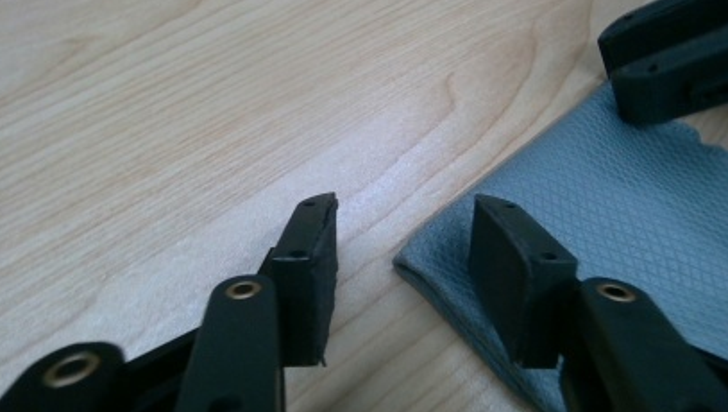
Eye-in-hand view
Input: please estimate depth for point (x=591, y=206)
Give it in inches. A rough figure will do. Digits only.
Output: 4
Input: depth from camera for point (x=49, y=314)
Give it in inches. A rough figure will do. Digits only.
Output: 4
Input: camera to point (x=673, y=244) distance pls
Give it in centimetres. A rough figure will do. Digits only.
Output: 12
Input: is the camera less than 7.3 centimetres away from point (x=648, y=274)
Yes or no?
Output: no
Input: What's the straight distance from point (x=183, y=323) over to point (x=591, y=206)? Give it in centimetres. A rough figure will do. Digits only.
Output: 12
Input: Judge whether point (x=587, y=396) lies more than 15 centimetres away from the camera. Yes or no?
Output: no
